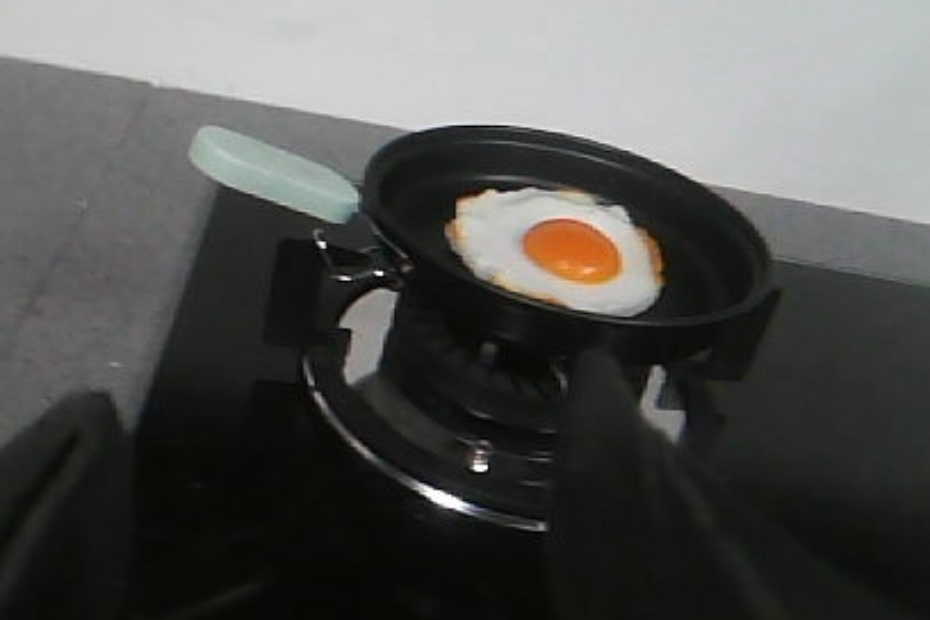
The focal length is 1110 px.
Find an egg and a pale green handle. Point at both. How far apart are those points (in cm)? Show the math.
Egg: pixel (570, 249), depth ~ 45.1 cm
Pale green handle: pixel (251, 167), depth ~ 37.7 cm
Offset in the image plane ~ 12.5 cm
Depth offset = 45.1 - 37.7 = 7.4 cm
Straight-line distance = sqrt(offset in the image plane**2 + depth offset**2) = sqrt(12.5**2 + 7.4**2) = 14.5 cm
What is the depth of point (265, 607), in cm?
35.8
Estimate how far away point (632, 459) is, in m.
0.106
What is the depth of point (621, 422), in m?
0.112
